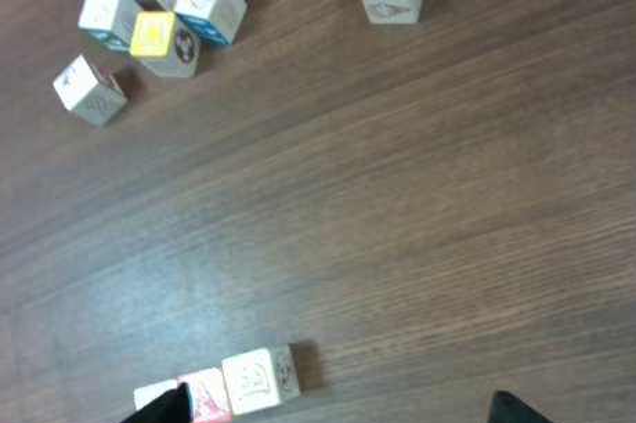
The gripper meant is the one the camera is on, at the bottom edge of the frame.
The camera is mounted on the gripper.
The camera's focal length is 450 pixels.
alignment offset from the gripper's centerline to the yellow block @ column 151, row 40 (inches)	left 4.8, up 2.9
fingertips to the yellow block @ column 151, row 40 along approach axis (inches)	9.7
